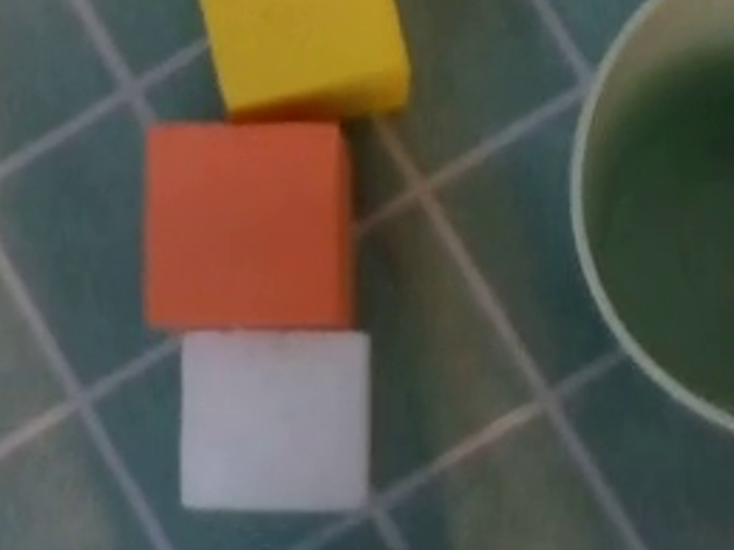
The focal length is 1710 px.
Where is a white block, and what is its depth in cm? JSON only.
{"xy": [276, 401], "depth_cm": 31.4}
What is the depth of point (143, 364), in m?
0.344
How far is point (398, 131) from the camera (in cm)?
35.3
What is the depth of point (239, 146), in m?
0.313
